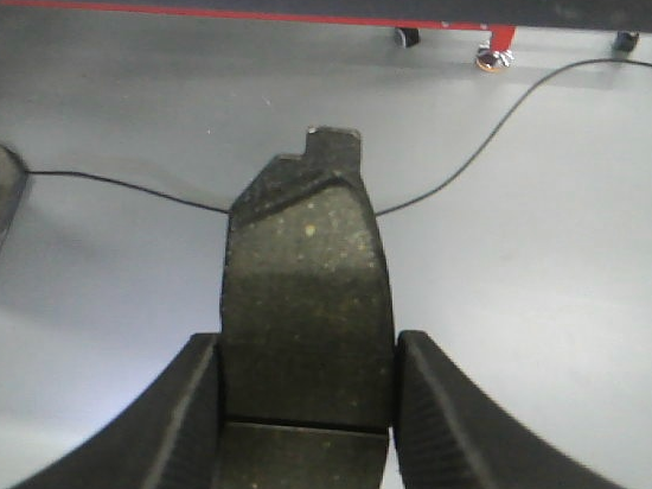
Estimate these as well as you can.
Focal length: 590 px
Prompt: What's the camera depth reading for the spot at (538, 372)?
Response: It's roughly 114.0 cm from the lens.

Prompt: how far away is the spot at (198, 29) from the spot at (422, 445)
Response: It's about 168.7 cm.

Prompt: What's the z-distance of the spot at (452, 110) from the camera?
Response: Estimated at 110.8 cm.

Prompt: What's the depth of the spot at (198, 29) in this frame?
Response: Roughly 161.6 cm from the viewpoint.

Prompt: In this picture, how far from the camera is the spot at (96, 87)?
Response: It's 149.0 cm away.

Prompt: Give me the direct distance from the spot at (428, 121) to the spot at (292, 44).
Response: They're about 62.7 cm apart.

